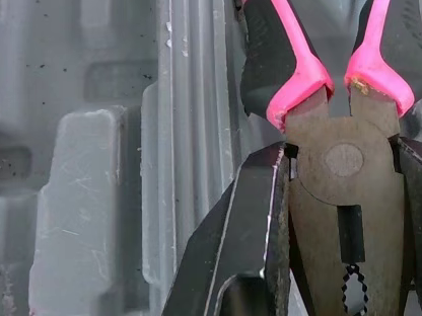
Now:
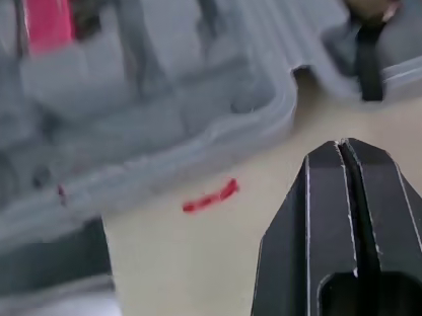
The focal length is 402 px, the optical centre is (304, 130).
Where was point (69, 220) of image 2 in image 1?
out of view
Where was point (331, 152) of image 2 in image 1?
on the gripper
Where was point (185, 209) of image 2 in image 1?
out of view
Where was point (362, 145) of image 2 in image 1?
on the gripper
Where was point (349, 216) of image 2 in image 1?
on the gripper
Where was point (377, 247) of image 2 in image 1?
on the gripper
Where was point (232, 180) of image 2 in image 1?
out of view
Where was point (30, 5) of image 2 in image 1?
out of view
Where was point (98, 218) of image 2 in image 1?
out of view
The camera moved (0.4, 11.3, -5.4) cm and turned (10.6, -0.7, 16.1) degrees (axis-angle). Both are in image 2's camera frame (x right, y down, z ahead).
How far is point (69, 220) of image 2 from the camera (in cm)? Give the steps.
In image 1: out of view, so can't triangulate
Depth ≈ 11.9 cm
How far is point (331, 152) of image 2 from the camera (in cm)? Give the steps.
In image 1: it moves with the camera, so can't triangulate
Depth ≈ 8.5 cm
